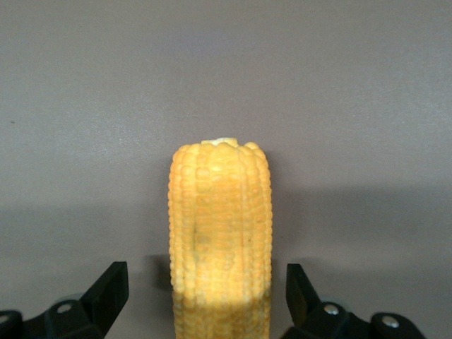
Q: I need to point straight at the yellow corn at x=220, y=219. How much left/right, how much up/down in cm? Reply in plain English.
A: 1 centimeter to the right and 4 centimeters up, then it's aligned.
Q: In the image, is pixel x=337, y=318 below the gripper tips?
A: Yes.
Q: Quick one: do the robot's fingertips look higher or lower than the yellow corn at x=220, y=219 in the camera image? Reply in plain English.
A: The robot's fingertips are lower in the camera image.
